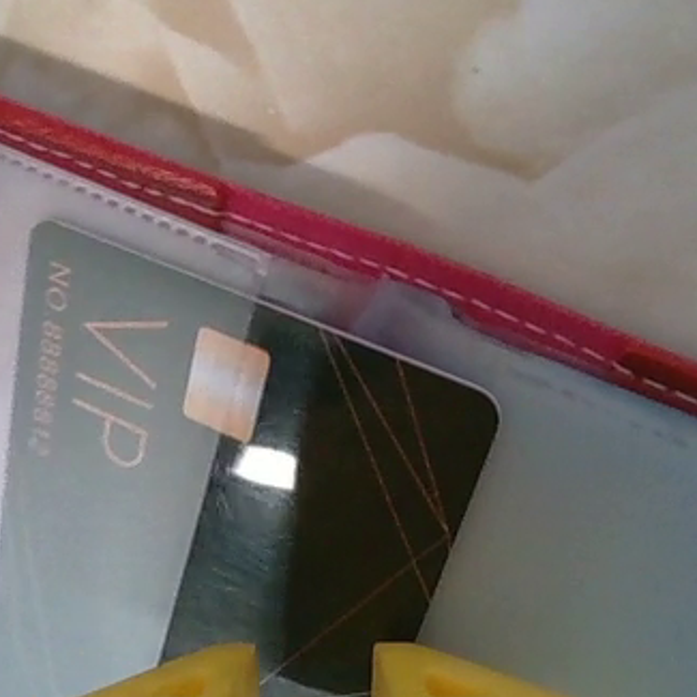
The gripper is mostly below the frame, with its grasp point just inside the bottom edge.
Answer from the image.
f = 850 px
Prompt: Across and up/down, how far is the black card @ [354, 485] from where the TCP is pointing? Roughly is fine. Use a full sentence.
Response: In the plane perpendicular to the gripper's axis, the tool must move to align with the black card @ [354, 485] by 4 mm right and 23 mm up.

